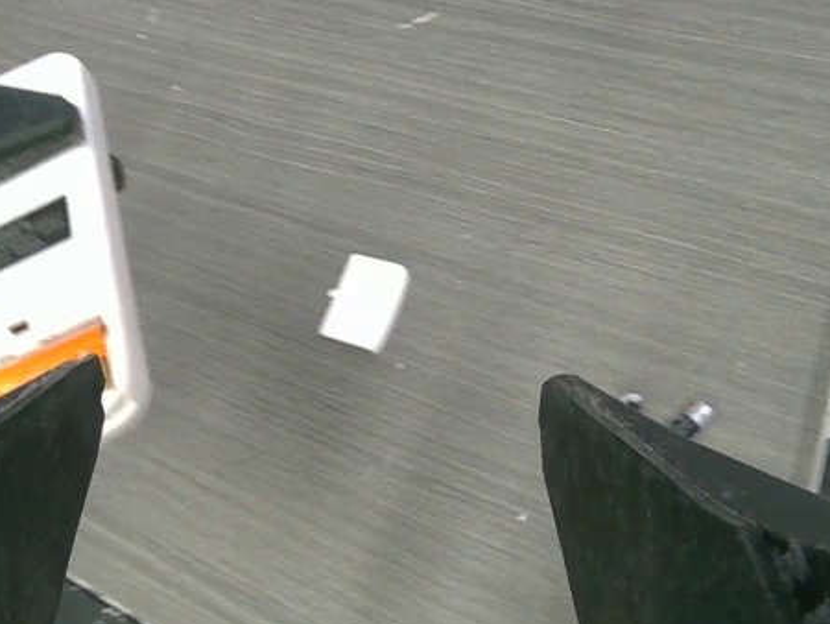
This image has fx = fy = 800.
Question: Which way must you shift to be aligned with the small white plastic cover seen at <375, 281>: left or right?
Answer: Right, I think.

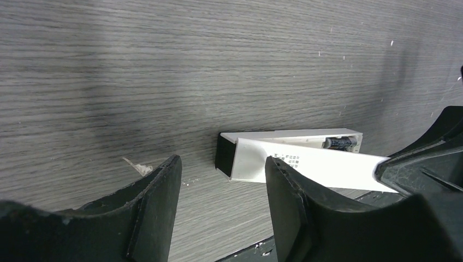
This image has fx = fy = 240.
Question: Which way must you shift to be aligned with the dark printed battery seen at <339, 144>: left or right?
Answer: Right, I think.

